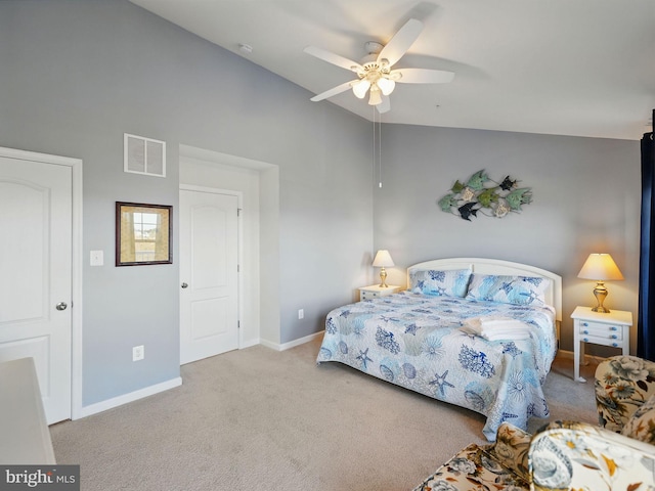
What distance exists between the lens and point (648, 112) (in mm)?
2779

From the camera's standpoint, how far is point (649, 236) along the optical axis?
9.17 ft

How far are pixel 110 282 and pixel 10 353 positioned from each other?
0.74 metres

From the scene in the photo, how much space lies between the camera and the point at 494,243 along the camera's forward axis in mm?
4445

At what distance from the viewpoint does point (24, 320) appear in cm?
241

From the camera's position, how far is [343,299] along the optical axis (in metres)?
5.04

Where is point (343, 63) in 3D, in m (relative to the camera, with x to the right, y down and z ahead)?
(0.12, -1.38, 2.57)

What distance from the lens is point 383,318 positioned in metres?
3.22

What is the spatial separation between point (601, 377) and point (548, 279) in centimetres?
274

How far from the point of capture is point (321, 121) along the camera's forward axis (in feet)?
15.2

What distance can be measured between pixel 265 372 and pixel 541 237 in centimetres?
359

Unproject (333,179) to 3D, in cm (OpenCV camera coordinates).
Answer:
(8, -95, 484)

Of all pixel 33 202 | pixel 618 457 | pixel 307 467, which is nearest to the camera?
pixel 618 457

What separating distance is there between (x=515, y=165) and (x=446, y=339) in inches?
108

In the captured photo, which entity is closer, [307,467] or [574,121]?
[307,467]

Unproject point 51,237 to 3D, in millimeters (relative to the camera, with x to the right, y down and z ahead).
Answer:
(-2044, -57, 2500)

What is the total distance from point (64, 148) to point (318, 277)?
10.0ft

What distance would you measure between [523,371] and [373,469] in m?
1.27

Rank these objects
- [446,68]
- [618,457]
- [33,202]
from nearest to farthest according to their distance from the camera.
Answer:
[618,457] → [33,202] → [446,68]

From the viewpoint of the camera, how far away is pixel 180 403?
285cm

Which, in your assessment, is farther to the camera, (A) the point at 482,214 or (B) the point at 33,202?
(A) the point at 482,214

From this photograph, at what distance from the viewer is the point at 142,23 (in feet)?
9.62

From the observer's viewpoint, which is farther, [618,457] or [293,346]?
[293,346]
